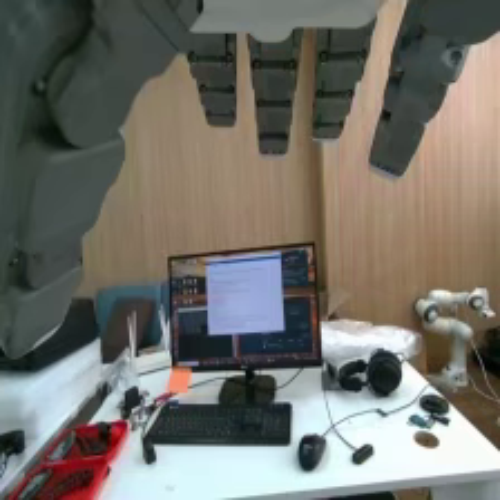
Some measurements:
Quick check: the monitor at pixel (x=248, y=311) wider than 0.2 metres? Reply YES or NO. YES
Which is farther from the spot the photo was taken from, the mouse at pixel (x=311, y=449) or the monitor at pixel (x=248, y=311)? monitor
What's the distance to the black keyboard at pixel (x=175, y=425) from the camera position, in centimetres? 96
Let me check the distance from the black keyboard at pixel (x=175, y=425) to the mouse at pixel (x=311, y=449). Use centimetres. 44
